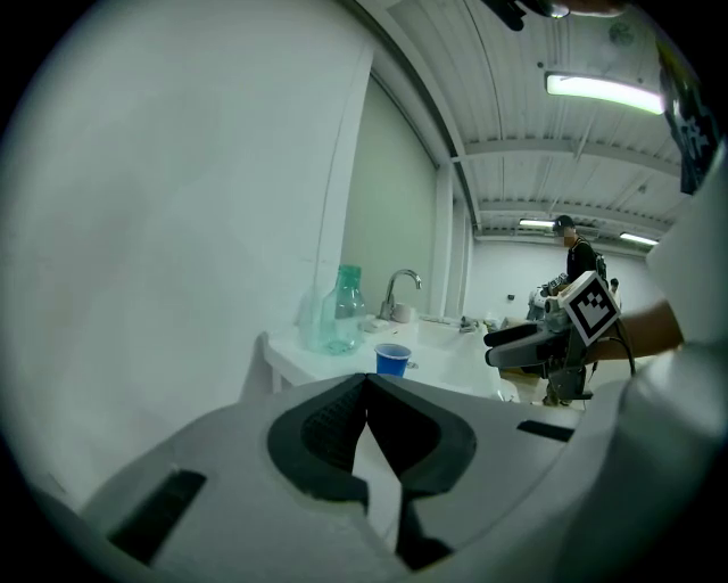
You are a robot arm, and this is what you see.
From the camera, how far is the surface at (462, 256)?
Around 8.9 ft

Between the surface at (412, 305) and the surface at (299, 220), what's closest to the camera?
The surface at (299, 220)

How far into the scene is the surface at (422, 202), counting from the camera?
Around 5.2 ft

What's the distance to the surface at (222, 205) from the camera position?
Around 1.0 ft

